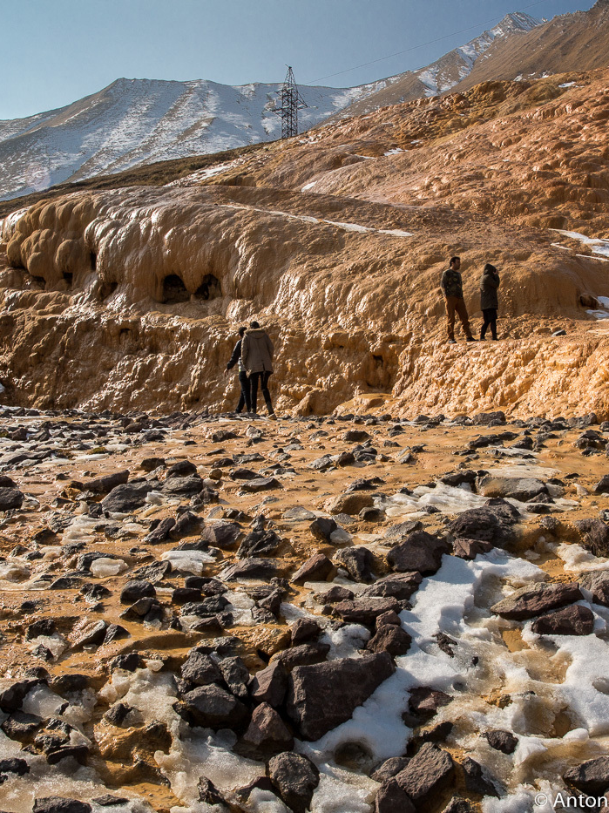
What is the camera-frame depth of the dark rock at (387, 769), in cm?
217.4
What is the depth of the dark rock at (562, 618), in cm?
288.1
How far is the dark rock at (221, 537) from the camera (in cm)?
385.7
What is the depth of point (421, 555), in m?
3.398
